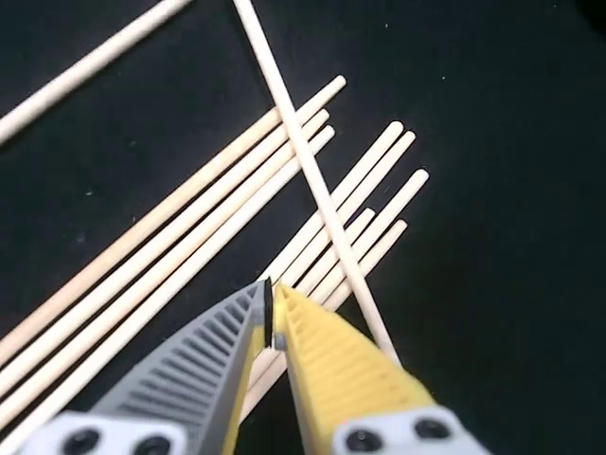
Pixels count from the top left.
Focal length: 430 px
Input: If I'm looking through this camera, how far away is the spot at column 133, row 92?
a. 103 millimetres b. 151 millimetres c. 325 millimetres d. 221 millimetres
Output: b. 151 millimetres
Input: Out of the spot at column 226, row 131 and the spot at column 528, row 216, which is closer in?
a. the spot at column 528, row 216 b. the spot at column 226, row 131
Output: b. the spot at column 226, row 131
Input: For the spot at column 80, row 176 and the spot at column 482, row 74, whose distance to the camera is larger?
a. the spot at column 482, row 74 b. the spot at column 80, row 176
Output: a. the spot at column 482, row 74
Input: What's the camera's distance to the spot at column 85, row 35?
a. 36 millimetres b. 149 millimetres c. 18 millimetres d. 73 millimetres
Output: b. 149 millimetres
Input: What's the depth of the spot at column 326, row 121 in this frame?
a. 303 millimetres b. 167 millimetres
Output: b. 167 millimetres
